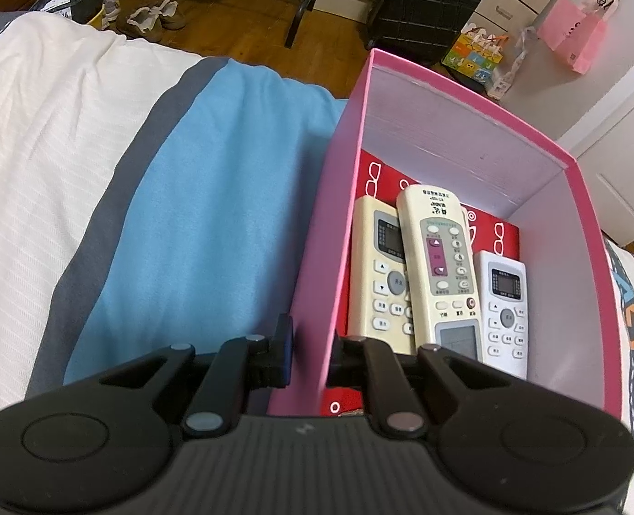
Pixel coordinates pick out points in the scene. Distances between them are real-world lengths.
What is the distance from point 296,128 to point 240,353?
0.820ft

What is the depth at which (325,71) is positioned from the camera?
3.473 feet

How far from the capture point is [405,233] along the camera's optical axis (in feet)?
0.755

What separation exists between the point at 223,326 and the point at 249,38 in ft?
3.791

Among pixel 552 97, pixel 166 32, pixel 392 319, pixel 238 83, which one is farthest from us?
pixel 552 97

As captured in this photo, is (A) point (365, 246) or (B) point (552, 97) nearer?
(A) point (365, 246)

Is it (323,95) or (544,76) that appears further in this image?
(544,76)

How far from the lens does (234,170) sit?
0.846 feet

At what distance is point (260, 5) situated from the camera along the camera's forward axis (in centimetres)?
112.9

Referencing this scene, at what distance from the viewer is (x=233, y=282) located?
22.2 cm

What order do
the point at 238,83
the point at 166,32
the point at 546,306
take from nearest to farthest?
the point at 546,306 < the point at 238,83 < the point at 166,32

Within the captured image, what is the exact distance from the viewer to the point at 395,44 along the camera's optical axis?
119.9cm

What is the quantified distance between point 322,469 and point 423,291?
0.173 metres

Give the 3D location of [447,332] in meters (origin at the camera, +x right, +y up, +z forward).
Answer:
(0.083, -0.048, 0.205)

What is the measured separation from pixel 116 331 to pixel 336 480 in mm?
185

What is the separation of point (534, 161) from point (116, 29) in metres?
1.235

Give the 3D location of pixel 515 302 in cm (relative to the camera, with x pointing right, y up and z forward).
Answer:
(16.8, -3.9, 25.6)

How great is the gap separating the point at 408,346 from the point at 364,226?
0.272 feet

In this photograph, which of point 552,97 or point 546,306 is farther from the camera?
point 552,97

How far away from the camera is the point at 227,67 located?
308mm

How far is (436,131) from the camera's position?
0.838 ft

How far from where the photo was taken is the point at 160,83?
276 millimetres

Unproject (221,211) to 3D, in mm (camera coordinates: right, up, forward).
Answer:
(-69, 33, 240)
